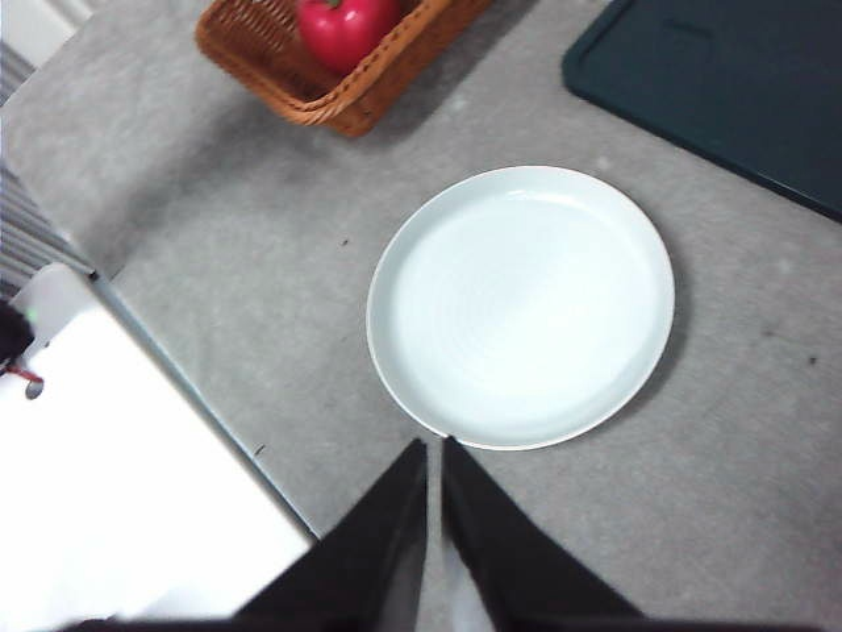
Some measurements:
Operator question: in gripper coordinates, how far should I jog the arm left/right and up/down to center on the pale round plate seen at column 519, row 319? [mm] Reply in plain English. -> It's 54 mm to the right and 64 mm down in the gripper's frame.
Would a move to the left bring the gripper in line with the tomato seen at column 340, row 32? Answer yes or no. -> Yes.
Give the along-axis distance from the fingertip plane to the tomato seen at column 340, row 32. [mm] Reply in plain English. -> Looks like 402 mm.
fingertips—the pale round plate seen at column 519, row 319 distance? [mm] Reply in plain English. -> Around 252 mm, I'd say.
